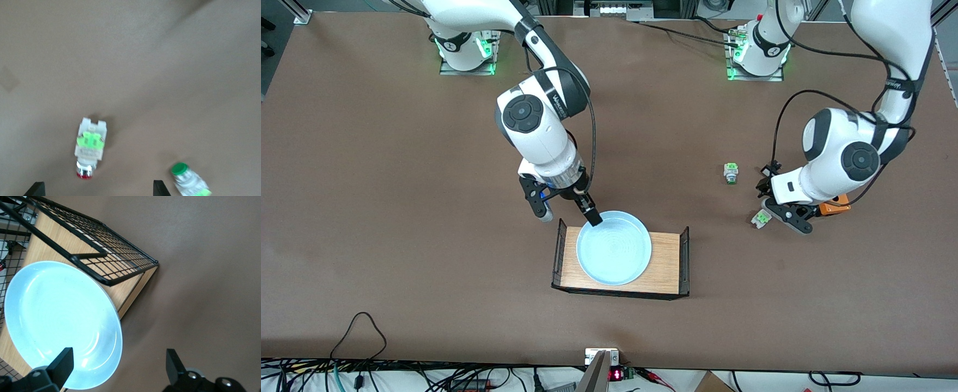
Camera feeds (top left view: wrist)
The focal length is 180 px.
### Work out how far the gripper fingertips are from the red button at pixel (88,147).
Estimated at 8.7 cm.

